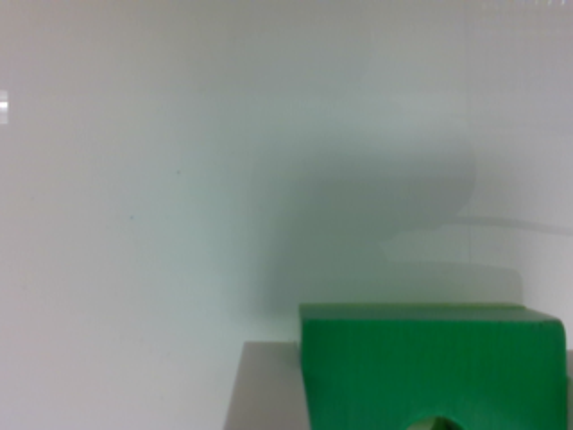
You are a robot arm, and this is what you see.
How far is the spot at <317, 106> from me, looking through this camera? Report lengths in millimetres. about 169 millimetres
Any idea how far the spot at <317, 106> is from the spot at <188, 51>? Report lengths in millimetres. about 43 millimetres
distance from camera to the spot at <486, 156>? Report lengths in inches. about 6.7 inches
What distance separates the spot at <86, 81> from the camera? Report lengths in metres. about 0.168 metres
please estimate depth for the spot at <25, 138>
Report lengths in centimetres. about 16.8 centimetres
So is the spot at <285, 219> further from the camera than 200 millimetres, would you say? no
